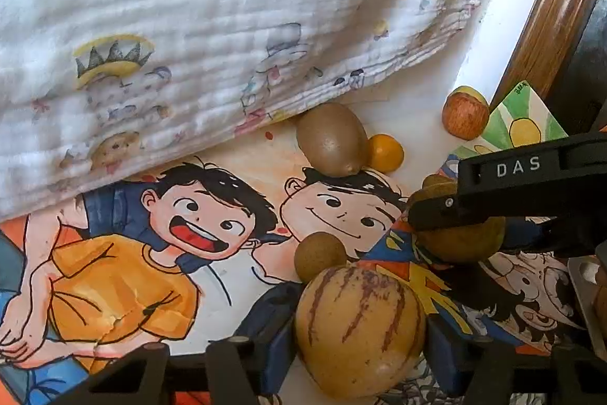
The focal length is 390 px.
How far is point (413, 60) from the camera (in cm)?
35.6
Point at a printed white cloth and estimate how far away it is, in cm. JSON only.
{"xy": [128, 18], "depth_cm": 11.5}
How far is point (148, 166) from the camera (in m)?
0.181
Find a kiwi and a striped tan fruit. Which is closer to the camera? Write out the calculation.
Kiwi: pixel (331, 136), depth ≈ 27.1 cm
Striped tan fruit: pixel (361, 325), depth ≈ 12.1 cm
Comparison: 12.1 < 27.1
Closer to the camera: striped tan fruit
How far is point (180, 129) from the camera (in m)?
0.178
